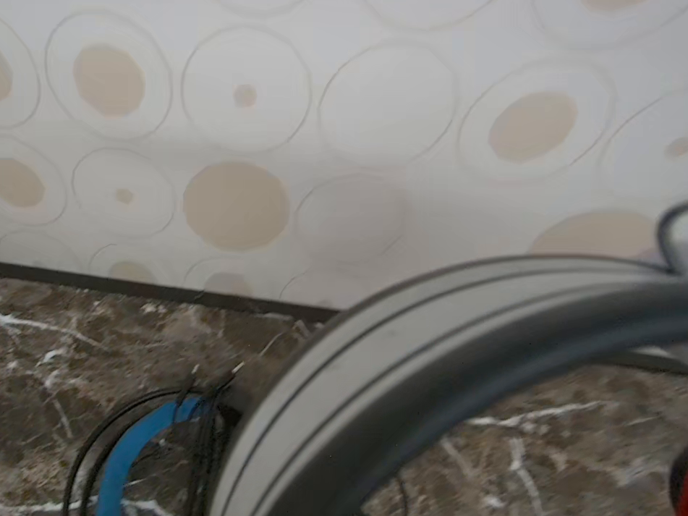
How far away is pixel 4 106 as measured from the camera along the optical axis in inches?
14.62

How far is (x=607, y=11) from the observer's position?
37.8cm

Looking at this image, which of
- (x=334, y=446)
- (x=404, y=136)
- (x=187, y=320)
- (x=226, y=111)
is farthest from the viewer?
(x=187, y=320)

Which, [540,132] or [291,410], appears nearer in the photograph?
[291,410]

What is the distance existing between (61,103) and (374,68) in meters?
0.255

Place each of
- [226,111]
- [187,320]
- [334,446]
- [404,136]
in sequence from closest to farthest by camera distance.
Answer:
[334,446] → [226,111] → [404,136] → [187,320]

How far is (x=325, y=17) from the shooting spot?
1.175 ft

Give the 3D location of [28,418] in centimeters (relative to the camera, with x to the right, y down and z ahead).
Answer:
(-28.2, 13.5, 37.4)

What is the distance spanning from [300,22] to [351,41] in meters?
0.039

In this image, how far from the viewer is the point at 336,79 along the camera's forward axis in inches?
15.44

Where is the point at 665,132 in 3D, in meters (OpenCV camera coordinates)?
(0.226, -0.084, 0.446)

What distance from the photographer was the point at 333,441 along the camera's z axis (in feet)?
0.213

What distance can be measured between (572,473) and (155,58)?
0.486 meters

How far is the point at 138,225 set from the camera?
1.549 ft

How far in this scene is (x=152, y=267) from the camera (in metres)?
0.513

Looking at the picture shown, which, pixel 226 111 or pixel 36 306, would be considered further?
pixel 36 306

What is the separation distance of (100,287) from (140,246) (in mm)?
62

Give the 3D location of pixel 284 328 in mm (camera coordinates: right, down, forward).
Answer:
(-65, 70, 508)

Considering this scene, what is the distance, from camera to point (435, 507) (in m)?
0.432

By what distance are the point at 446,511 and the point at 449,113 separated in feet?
0.995

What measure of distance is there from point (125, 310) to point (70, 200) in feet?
0.392

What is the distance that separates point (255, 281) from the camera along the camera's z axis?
21.26 inches

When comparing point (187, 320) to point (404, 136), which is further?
point (187, 320)
